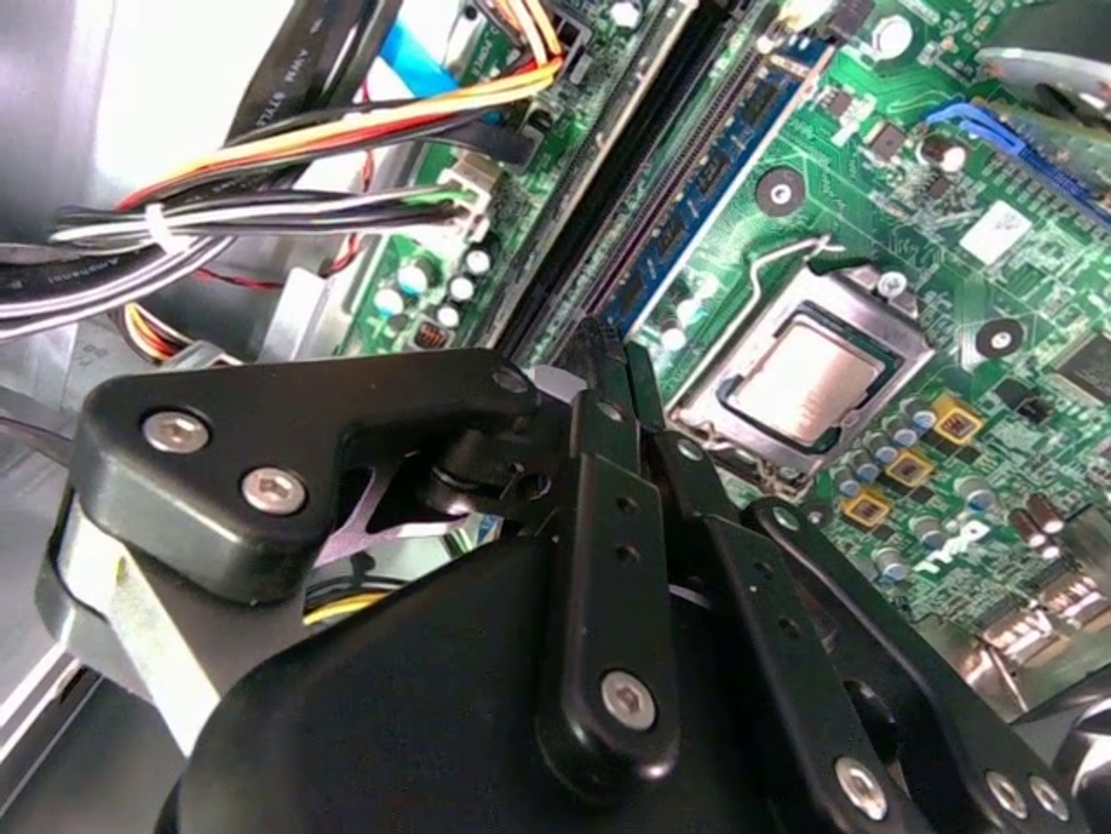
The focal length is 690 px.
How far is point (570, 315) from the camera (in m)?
0.187
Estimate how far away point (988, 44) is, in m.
0.128
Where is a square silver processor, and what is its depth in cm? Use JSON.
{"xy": [830, 374], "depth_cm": 18.8}
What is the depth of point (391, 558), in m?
0.261
